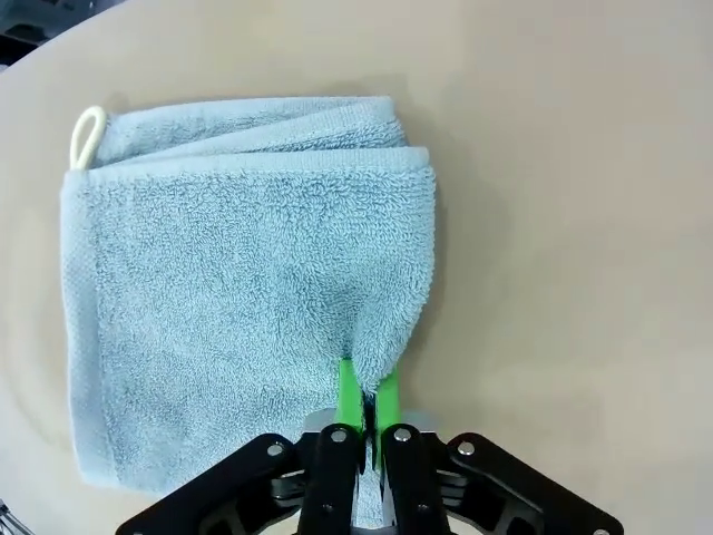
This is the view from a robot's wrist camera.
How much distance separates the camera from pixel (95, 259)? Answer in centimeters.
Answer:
15.4
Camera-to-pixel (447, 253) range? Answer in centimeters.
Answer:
14.6
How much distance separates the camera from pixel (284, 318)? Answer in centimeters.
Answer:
14.5
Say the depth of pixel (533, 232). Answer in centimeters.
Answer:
13.6
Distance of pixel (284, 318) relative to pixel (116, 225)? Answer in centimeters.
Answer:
8.4
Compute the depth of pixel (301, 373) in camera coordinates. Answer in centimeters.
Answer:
14.9
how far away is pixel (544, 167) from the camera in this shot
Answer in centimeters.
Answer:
12.9
